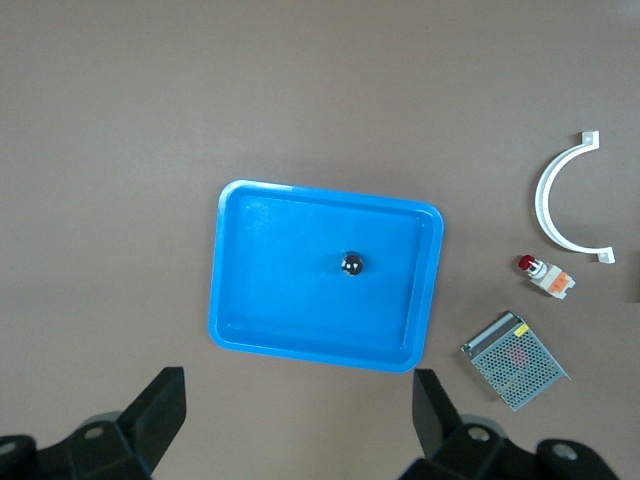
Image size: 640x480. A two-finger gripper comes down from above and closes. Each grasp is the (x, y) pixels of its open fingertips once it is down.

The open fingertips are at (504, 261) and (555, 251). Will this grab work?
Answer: No

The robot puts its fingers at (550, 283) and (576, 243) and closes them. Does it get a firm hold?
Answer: No

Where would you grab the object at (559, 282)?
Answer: [[529, 289], [553, 258]]

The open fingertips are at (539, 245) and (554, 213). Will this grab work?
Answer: Yes

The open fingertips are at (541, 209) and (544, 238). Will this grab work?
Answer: No

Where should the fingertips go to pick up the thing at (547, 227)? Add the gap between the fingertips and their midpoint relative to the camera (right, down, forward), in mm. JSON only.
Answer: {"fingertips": [[520, 219], [561, 217]], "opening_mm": 62, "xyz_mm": [332, -40, 586]}

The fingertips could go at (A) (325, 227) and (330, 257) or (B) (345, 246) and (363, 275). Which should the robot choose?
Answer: B

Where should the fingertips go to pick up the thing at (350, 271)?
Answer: [[335, 265], [367, 258]]

